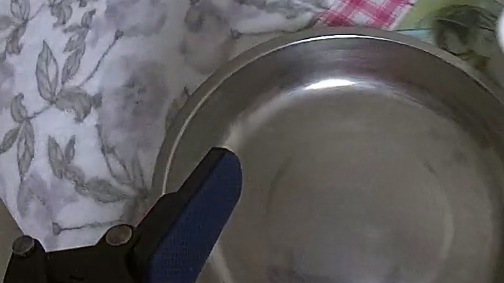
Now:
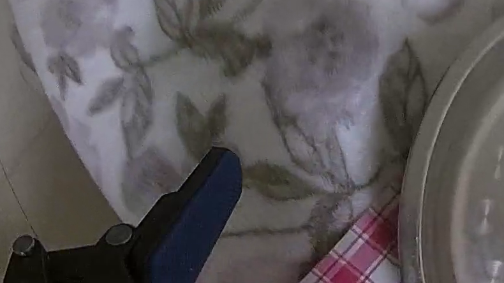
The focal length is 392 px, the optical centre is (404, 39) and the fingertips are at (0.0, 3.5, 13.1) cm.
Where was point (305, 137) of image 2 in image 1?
[119, 160]
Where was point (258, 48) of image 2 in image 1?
[94, 102]
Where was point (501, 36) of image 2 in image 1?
[221, 81]
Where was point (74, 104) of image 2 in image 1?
out of view
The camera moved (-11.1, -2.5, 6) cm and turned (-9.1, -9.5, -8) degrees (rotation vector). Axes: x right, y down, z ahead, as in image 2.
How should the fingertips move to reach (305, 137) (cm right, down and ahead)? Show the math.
Same point in image 1: (119, 160)
Lens distortion: too large to triangulate
Depth by eye ≈ 17.1 cm
Right of the camera ≈ -4.5 cm
Down from the camera ≈ 4.5 cm
From the fingertips = (right, down, depth) - fingertips = (-4.5, 4.5, 17.1) - (0.0, 3.5, 13.1) = (-4.5, 1.0, 4.0) cm
Is that point where the fingertips would close? no
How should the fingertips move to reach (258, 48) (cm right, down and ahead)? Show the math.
Same point in image 1: (94, 102)
Lens distortion: too large to triangulate
Depth by eye ≈ 18.6 cm
Right of the camera ≈ -7.3 cm
Down from the camera ≈ 0.4 cm
From the fingertips = (right, down, depth) - fingertips = (-7.3, 0.4, 18.6) - (0.0, 3.5, 13.1) = (-7.3, -3.1, 5.5) cm
Is that point where the fingertips would close? no
